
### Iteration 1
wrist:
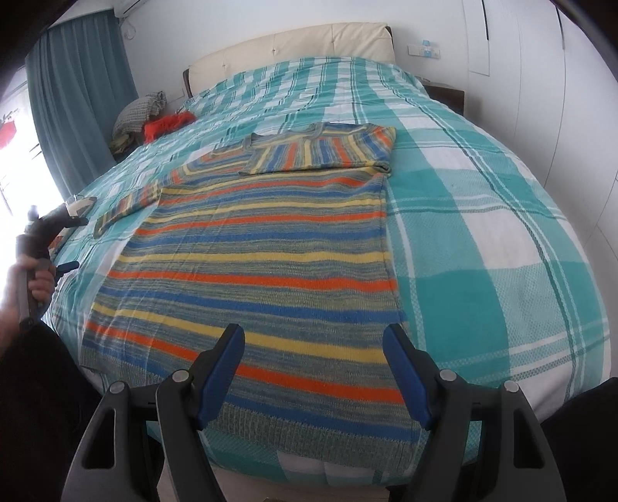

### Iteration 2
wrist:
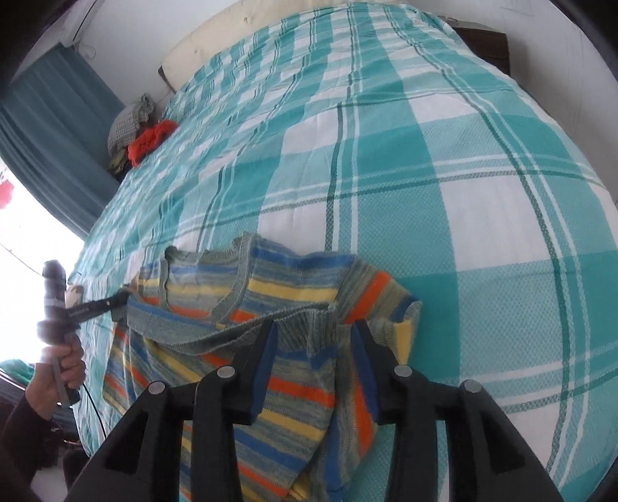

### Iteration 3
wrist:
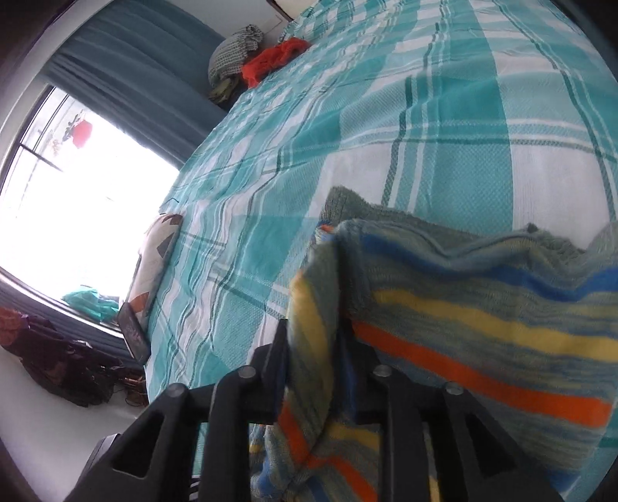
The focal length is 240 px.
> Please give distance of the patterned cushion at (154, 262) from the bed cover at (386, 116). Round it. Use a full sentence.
The vector from the patterned cushion at (154, 262) to the bed cover at (386, 116) has a length of 54 cm.
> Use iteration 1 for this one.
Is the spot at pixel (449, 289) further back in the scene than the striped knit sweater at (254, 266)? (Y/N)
N
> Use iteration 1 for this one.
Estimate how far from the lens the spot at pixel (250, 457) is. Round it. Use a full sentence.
The scene depth at the spot at pixel (250, 457) is 13 cm.
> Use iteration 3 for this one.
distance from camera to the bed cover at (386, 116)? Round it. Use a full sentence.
Relative to the camera, the bed cover at (386, 116) sits at a depth of 18 cm.
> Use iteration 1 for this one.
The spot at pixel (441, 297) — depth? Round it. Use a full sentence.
The estimated depth of the spot at pixel (441, 297) from the camera is 16 cm.
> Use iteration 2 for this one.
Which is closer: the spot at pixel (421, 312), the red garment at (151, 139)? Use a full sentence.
The spot at pixel (421, 312) and the red garment at (151, 139) differ in depth, and the closer of them is the spot at pixel (421, 312).
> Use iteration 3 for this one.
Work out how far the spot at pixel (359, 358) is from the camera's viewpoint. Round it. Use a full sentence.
The spot at pixel (359, 358) lies at roughly 8 cm from the camera.
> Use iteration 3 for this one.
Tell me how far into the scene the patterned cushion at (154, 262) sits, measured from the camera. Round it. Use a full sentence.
The camera sees the patterned cushion at (154, 262) at a depth of 47 cm.
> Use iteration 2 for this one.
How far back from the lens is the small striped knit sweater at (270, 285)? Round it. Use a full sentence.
The range from the camera to the small striped knit sweater at (270, 285) is 19 cm.
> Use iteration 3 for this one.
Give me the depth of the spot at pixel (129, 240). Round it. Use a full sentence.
Relative to the camera, the spot at pixel (129, 240) sits at a depth of 172 cm.
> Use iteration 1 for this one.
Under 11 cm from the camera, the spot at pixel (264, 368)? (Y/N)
N
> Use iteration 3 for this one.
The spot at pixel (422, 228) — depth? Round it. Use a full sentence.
The z-distance from the camera to the spot at pixel (422, 228) is 12 cm.
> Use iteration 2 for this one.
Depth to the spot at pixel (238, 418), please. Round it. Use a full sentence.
The estimated depth of the spot at pixel (238, 418) from the camera is 6 cm.
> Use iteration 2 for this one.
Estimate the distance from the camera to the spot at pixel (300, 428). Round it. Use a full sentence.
The distance between the lens and the spot at pixel (300, 428) is 13 cm.
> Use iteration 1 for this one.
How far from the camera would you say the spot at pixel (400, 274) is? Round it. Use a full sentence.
The estimated depth of the spot at pixel (400, 274) from the camera is 18 cm.
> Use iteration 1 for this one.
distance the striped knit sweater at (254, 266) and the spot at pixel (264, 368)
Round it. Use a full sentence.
The Euclidean distance from the striped knit sweater at (254, 266) to the spot at pixel (264, 368) measures 9 cm.
